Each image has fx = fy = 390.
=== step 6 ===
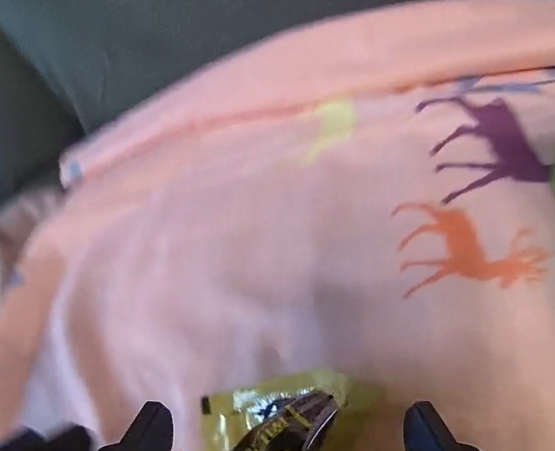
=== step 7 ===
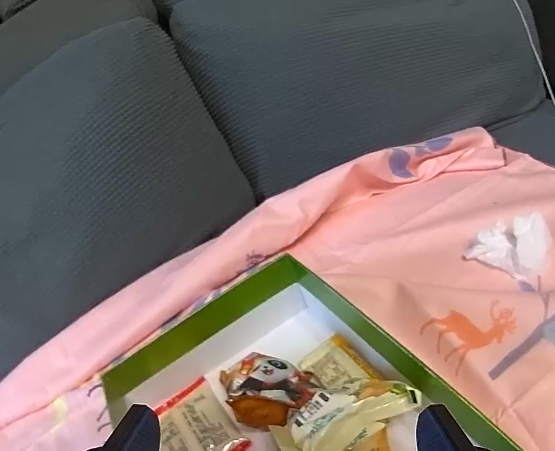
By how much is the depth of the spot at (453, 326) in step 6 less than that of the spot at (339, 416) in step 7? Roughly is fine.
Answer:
6 cm
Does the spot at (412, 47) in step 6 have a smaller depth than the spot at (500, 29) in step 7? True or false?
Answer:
true
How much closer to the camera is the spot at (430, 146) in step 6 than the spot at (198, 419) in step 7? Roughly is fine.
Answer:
7 cm
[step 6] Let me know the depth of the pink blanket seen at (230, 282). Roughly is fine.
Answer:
23 cm
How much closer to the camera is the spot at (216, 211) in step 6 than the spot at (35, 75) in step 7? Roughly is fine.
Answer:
15 cm
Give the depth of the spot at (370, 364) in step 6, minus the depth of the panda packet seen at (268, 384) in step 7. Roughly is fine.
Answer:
-9 cm
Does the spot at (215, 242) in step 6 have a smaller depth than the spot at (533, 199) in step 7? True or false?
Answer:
true
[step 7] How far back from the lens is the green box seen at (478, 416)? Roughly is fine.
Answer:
17 cm
